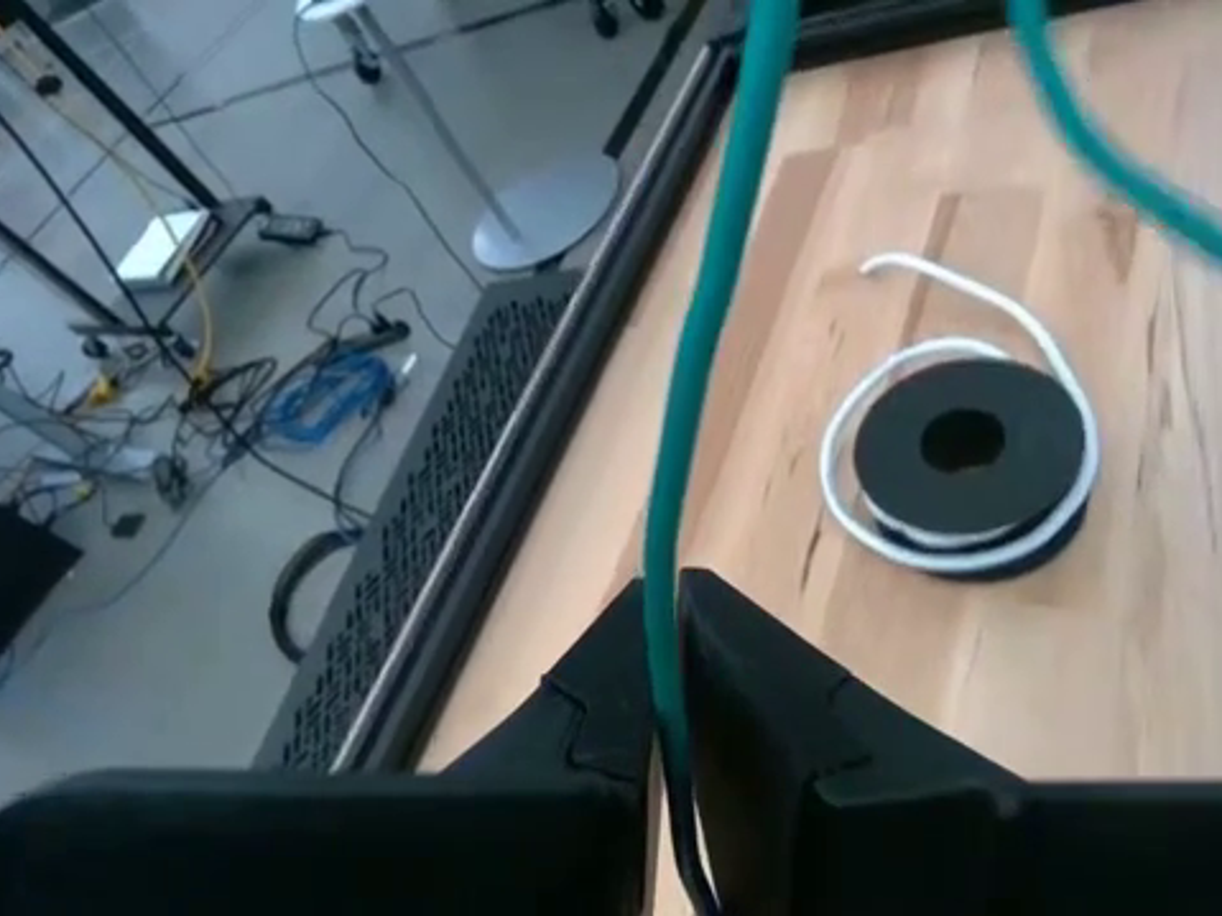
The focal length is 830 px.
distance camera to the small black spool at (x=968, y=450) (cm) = 27
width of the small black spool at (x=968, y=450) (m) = 0.07
